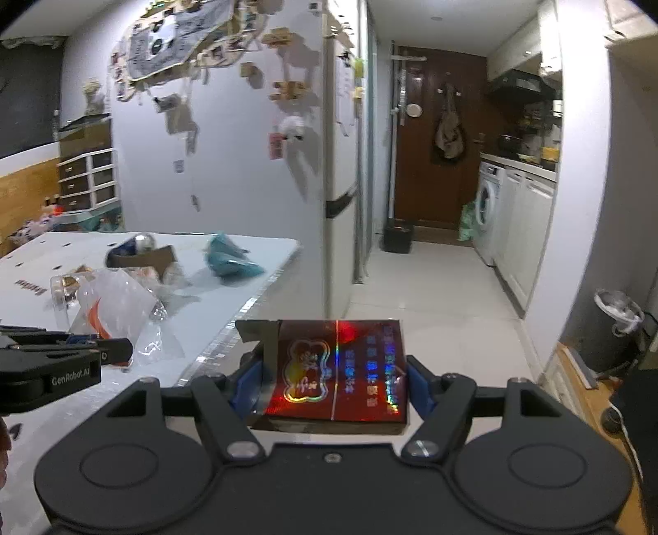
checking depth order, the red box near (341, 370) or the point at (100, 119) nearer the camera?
red box near (341, 370)
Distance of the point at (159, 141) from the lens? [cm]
112.5
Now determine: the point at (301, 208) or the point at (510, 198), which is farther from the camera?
point at (510, 198)
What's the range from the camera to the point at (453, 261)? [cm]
245.2
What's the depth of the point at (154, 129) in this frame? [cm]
109.9
